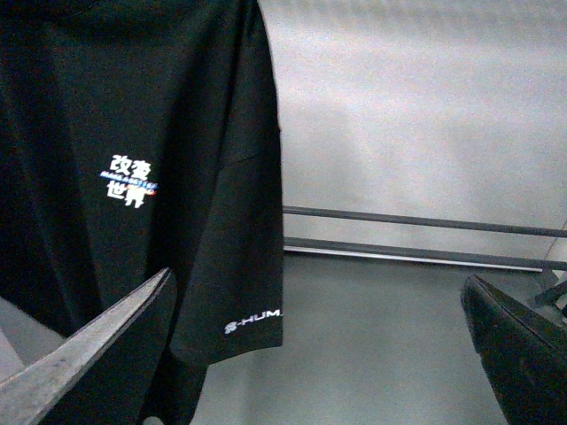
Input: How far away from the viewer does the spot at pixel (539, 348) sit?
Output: The distance from the camera to the spot at pixel (539, 348) is 7.3 cm.
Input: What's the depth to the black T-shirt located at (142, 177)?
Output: Measured from the camera, the black T-shirt located at (142, 177) is 31.2 cm away.
